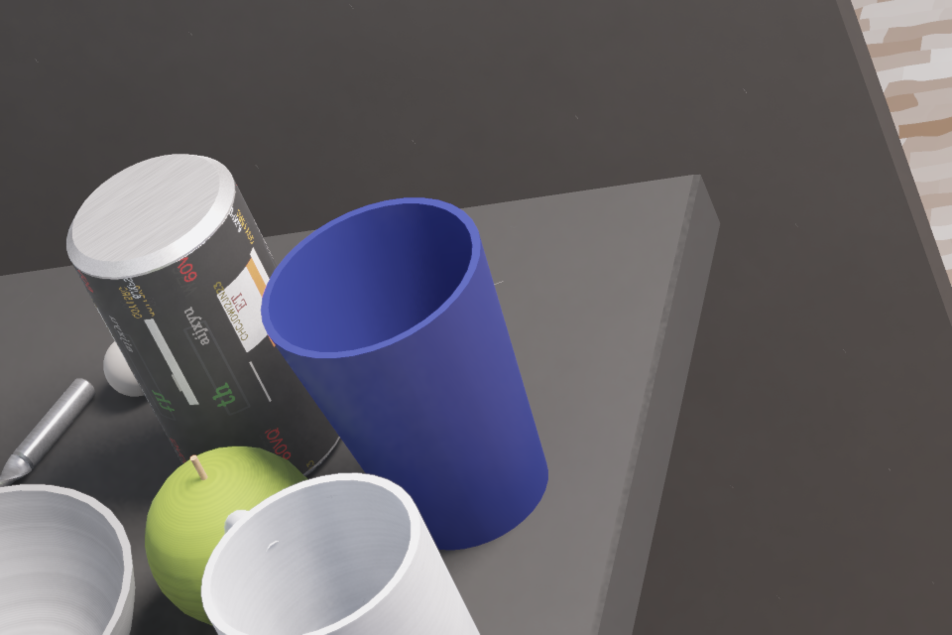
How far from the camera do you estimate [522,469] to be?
1.29 m

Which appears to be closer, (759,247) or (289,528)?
(289,528)

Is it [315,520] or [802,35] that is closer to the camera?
[315,520]

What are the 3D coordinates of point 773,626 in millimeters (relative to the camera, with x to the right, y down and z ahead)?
(155, 161, 1891)

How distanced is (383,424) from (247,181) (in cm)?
50.8

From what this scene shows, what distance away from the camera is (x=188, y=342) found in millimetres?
1310

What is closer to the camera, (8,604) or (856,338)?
(8,604)

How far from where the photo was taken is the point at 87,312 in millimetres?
1491

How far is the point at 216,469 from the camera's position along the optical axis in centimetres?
128.5

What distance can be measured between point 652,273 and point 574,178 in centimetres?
32.5

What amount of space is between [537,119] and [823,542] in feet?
0.98

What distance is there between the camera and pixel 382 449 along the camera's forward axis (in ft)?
4.15

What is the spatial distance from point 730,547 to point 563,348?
510 millimetres

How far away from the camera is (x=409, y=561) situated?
1.16 m

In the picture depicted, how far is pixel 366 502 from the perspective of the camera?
3.951 ft

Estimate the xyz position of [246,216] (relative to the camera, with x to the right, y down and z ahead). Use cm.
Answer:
(-8.3, -3.7, 131.4)

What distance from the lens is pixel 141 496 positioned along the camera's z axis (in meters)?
1.39
